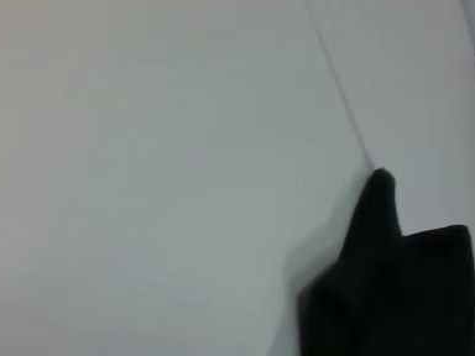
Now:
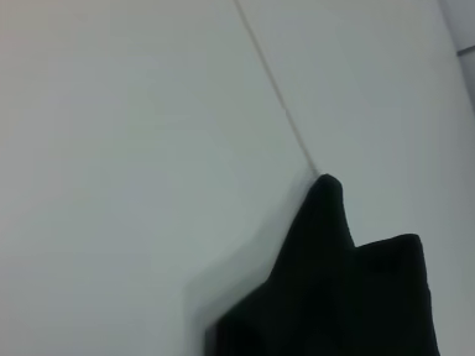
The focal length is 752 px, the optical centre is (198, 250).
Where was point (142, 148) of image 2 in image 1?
[251, 137]
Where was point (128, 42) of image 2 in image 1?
[239, 43]
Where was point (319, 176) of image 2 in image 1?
[375, 169]
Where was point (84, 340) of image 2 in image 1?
[218, 294]
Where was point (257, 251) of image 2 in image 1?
[330, 233]
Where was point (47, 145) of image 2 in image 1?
[190, 130]
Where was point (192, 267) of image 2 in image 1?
[286, 242]
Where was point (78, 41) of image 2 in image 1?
[207, 42]
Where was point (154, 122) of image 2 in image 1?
[257, 114]
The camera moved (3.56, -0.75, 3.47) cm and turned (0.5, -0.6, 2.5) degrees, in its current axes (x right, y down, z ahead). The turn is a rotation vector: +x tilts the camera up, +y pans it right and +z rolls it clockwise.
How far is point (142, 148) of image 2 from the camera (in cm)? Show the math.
Same point in image 1: (251, 137)
Lens distortion: small
Without the rotation = (251, 137) rotated by (-0.5, 0.6, -2.5) degrees = (254, 141)
Disparity in x = 254 - 142 = 112 px
Pixels from centre = 254 - 198 = 56 px
Depth = (focal length × move right - pixels from centre × move ahead) / disparity = (752 × 3.56 - 56 × 3.47) / 112 = (2677.12 - 194.32) / 112 = 2482.8 / 112 = 22.2 cm
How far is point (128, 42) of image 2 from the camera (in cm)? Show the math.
Same point in image 1: (239, 43)
Lens distortion: small
Without the rotation = (239, 43) rotated by (-0.5, 0.6, -2.5) degrees = (238, 48)
Disparity in x = 238 - 128 = 110 px
Pixels from centre = 238 - 198 = 40 px
Depth = (focal length × move right - pixels from centre × move ahead) / disparity = (752 × 3.56 - 40 × 3.47) / 110 = (2677.12 - 138.8) / 110 = 2538.32 / 110 = 23.1 cm
